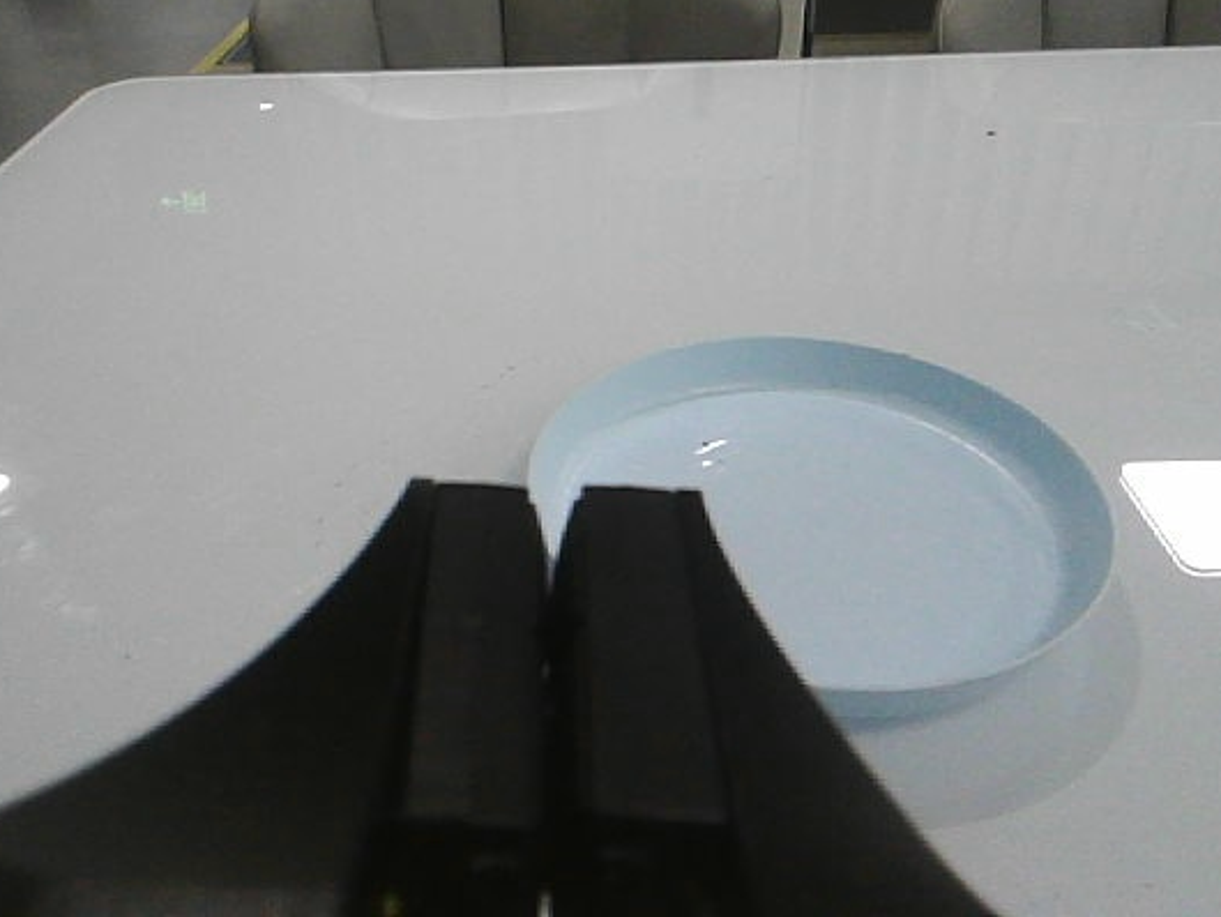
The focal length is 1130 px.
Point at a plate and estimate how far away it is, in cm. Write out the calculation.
Position in the image: (915, 535)
Opposite edges: (611, 375), (1060, 635)
Span in the image = √((1060 - 611)² + (635 - 375)²) = 519 px
Actual span ≈ 18.3 cm
Distance = focal length × actual span / span in the image = 1130 × 18.3 / 519 = 39.8 cm
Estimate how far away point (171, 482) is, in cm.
41.4
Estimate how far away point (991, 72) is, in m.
0.84
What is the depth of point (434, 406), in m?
0.46
